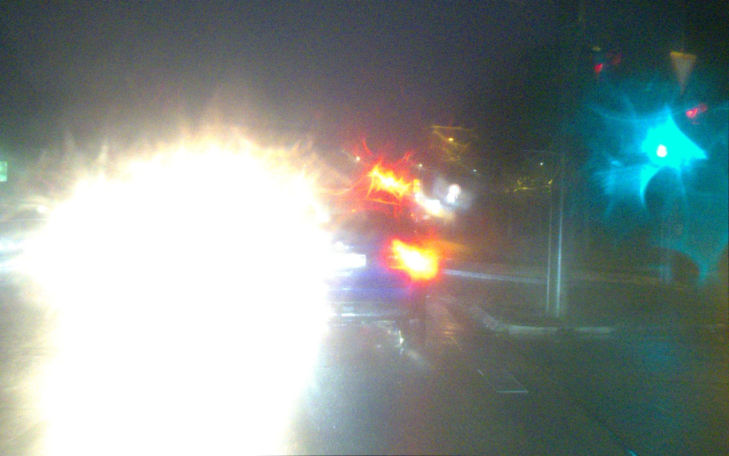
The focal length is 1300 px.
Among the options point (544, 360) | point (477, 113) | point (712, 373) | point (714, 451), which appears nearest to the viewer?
point (714, 451)

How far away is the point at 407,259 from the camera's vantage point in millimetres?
12381

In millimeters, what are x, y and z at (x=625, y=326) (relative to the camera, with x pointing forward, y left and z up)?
(15742, -3183, -1244)

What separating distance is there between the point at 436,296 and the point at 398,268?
0.45 metres

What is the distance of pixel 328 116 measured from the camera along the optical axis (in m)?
12.2

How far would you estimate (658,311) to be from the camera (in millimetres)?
15831

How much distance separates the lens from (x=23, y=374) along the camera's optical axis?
11.7m

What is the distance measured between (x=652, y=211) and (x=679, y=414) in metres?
39.1

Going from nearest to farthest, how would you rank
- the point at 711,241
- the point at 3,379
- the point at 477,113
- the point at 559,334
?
the point at 3,379 < the point at 559,334 < the point at 711,241 < the point at 477,113

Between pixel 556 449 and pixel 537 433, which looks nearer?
pixel 556 449

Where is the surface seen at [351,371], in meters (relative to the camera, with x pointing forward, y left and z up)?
(12.18, 0.10, -1.37)

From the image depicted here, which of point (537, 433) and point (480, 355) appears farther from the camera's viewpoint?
point (480, 355)

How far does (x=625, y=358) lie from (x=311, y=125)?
152 inches

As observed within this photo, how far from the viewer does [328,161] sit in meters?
12.4

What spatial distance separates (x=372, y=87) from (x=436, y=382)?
2.81 metres

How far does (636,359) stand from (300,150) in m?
3.93

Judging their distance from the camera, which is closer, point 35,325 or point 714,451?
point 714,451

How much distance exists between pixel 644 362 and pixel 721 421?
3.49 m

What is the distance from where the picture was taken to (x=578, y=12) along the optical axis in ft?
54.3

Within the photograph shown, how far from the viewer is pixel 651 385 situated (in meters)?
11.0

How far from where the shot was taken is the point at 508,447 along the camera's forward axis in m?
8.20

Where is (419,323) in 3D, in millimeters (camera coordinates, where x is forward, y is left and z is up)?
(12367, -543, -949)

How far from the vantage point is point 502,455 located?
26.2 ft
